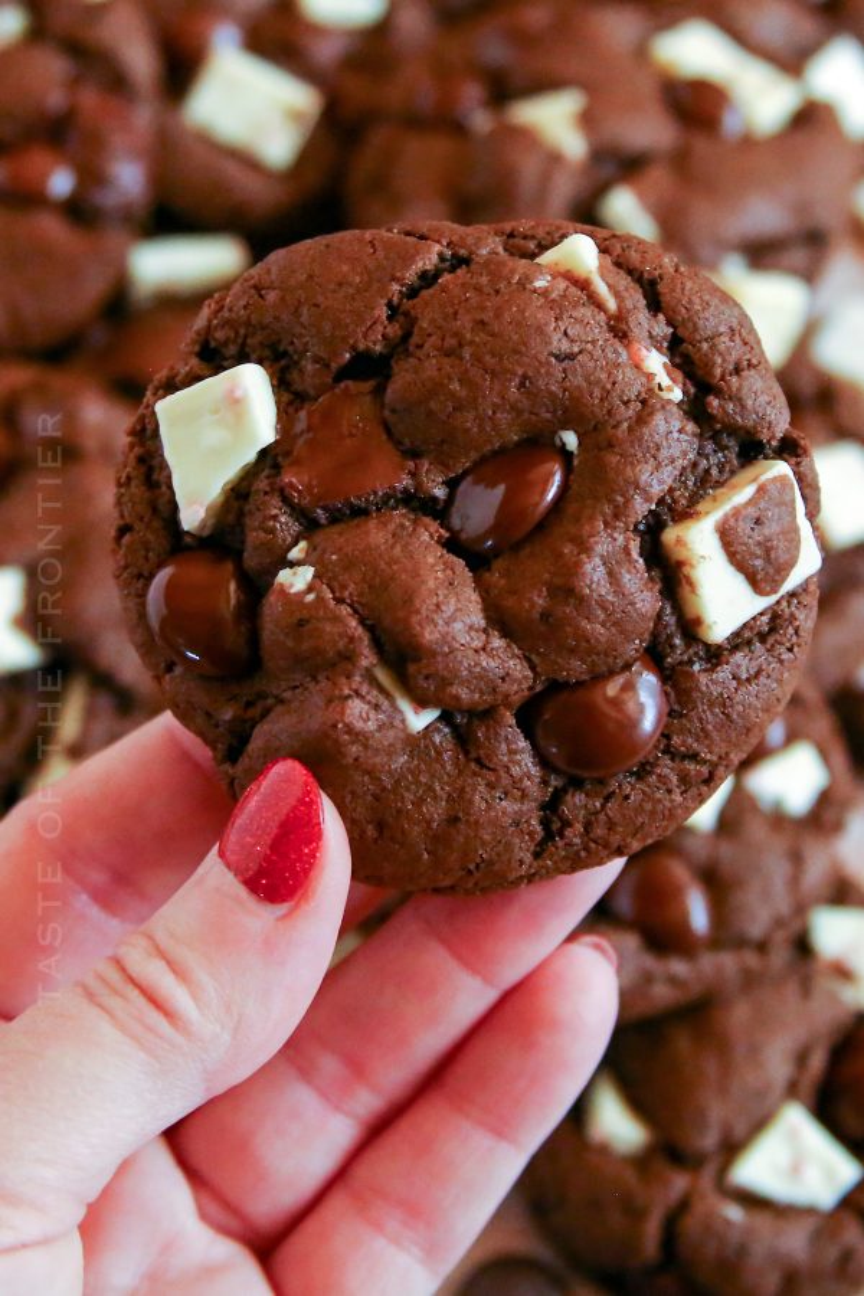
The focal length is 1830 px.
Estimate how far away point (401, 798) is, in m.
0.185
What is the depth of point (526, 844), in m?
0.191
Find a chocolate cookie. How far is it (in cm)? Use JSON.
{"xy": [487, 529], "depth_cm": 17.9}
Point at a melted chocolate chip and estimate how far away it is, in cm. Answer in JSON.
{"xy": [602, 722], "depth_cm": 18.2}
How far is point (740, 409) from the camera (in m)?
0.186
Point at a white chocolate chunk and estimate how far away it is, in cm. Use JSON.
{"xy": [712, 563], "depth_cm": 18.1}
